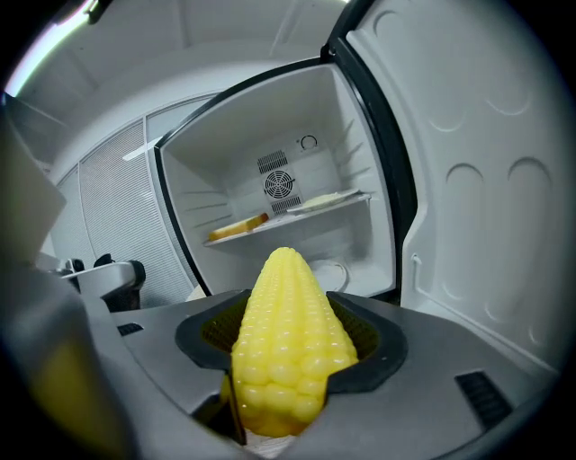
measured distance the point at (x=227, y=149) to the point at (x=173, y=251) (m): 1.21
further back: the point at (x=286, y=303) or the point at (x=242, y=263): point at (x=242, y=263)
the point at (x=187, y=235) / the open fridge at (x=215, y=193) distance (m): 0.16
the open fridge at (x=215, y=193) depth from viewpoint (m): 0.36
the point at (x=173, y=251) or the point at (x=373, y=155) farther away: point at (x=173, y=251)
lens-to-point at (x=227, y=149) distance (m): 0.32
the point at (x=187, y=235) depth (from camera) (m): 0.24
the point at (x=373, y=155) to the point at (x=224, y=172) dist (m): 0.40
